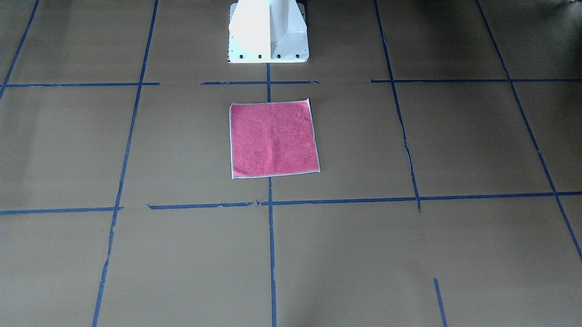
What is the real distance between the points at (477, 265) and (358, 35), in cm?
80.8
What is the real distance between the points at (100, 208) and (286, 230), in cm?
48.1
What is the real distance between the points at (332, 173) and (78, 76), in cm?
83.5
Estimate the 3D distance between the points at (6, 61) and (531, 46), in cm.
174.8
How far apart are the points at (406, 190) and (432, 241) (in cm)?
14.9
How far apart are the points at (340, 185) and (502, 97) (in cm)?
63.0
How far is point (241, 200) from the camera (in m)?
0.83
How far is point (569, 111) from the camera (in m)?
1.01
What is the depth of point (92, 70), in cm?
98.1
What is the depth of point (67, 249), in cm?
76.6
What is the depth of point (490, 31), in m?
1.13
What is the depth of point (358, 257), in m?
0.79
